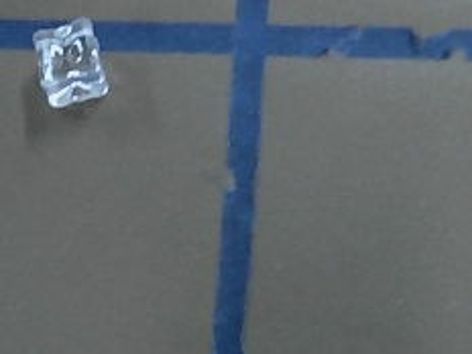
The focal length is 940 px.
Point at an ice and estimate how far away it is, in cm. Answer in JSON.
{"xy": [72, 78], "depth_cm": 28.7}
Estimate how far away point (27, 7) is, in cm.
30.2
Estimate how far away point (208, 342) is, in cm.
27.9
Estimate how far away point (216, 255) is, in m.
0.282
